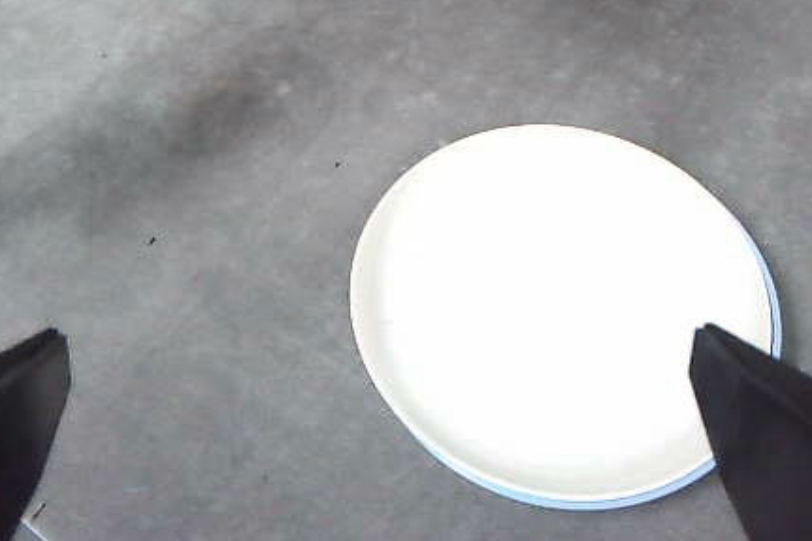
- how far r the fingers from the narrow blue crescent near (613, 502)
a: 294 mm
b: 528 mm
- a
- Which way should I jog the tool to line it up with the white plate near (562, 304), left or right?
a: right
b: left
- a
- How far is it, along the gripper's heading, from the fingertips to the white plate near (562, 304)?
a: 185 mm
b: 121 mm
c: 282 mm
- c
